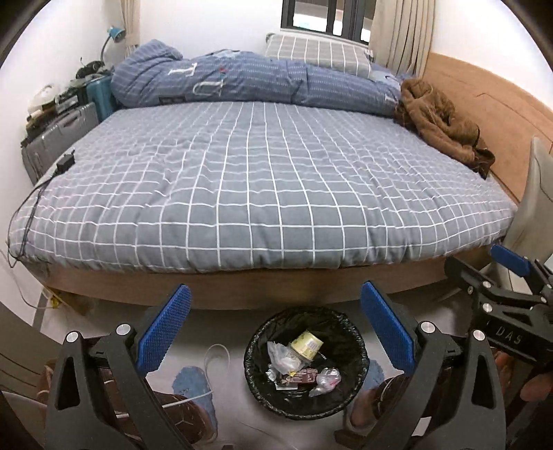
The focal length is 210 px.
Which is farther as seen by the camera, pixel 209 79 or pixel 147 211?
pixel 209 79

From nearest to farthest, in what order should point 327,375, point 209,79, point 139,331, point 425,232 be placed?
1. point 139,331
2. point 425,232
3. point 327,375
4. point 209,79

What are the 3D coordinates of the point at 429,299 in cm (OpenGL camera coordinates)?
(72.9, -33.9, -76.5)

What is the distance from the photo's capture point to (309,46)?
2.963 ft

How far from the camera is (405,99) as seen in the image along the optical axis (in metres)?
0.824

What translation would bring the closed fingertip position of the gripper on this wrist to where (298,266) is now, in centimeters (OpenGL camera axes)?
(3.7, -2.7, -20.2)

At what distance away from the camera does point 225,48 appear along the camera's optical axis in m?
0.998

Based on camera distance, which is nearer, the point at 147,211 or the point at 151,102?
the point at 147,211

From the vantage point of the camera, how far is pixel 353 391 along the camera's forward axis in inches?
13.49

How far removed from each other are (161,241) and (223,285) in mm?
151

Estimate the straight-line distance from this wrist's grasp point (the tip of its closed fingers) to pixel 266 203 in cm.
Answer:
22.3

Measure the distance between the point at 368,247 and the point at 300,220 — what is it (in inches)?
5.07

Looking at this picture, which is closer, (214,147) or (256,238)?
(256,238)

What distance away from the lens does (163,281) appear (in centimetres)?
36.7

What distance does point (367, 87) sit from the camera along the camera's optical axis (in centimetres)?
85.9

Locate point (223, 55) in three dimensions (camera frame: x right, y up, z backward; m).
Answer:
(-0.258, 0.861, -0.783)

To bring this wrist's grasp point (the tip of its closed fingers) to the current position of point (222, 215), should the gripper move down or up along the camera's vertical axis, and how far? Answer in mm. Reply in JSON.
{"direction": "up", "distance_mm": 53}

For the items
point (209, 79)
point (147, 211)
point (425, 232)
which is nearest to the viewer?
point (147, 211)

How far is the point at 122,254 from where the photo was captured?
0.290m

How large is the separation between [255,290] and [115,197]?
0.338m

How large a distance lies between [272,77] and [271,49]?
341 millimetres

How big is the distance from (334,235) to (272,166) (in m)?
0.202

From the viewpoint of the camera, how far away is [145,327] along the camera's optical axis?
69mm

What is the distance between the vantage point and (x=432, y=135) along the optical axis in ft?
2.363

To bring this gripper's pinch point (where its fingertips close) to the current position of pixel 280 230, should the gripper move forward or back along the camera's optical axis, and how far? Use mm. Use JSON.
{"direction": "forward", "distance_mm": 188}

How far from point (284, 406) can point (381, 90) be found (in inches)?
54.43

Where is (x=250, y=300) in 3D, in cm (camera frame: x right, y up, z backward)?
(-5.4, -16.1, -44.8)
